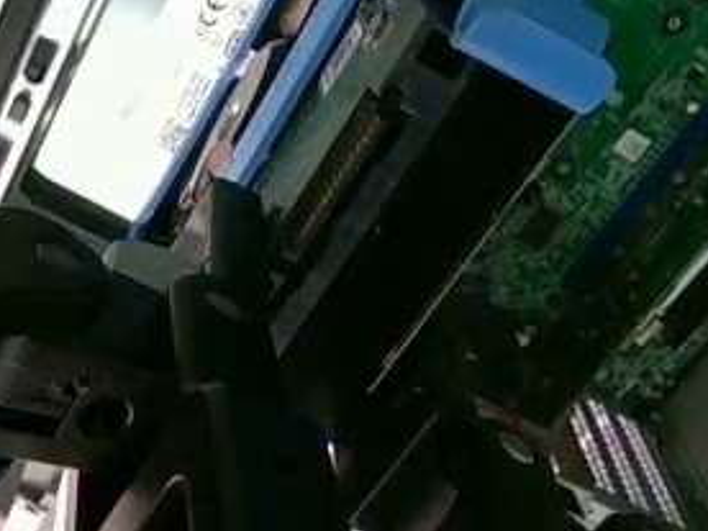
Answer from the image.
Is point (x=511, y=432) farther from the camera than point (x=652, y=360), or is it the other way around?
point (x=652, y=360)
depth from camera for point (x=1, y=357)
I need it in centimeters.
9.8cm
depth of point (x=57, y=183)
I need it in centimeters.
31.9cm
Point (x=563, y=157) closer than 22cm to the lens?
no
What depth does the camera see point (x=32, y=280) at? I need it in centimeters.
10.0cm
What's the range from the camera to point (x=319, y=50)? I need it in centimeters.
16.6cm
